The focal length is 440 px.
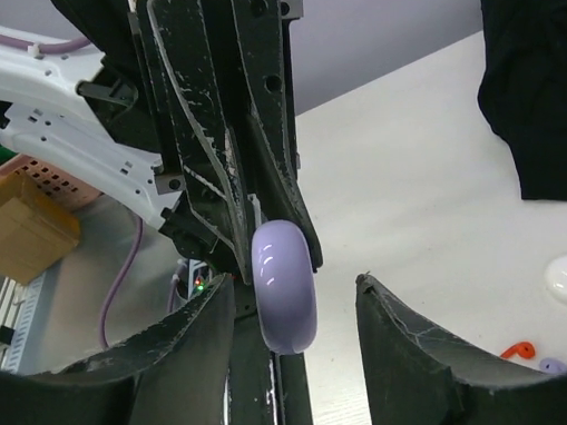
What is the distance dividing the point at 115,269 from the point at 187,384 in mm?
718

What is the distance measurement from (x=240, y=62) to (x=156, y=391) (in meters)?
0.16

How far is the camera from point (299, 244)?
152mm

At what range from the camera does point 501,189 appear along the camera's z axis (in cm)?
50.1

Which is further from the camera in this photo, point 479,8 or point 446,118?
point 479,8

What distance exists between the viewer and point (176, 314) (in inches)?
4.21

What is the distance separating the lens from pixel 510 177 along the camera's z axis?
50.5 centimetres

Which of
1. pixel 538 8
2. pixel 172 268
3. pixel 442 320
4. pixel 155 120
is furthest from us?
pixel 172 268

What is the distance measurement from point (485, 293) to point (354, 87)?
47.3cm

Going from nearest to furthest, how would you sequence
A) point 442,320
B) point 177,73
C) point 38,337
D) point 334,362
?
point 177,73, point 442,320, point 334,362, point 38,337

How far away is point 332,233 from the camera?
0.58 metres

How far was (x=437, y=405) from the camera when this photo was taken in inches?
2.48

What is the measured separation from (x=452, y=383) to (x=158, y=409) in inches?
1.76

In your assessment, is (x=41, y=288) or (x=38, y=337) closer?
(x=38, y=337)

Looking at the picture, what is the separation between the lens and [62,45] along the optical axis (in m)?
0.36

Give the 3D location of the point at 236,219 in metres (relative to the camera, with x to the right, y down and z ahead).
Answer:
(-0.019, 0.003, 0.179)

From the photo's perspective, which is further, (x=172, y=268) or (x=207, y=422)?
(x=172, y=268)

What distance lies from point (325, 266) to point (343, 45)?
0.39m

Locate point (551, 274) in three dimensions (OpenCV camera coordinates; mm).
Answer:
(261, 60, 408)

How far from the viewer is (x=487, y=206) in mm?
498

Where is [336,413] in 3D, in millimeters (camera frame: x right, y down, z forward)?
(56, 211, 442)

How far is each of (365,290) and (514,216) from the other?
0.42 meters

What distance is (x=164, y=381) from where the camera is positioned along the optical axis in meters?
0.07
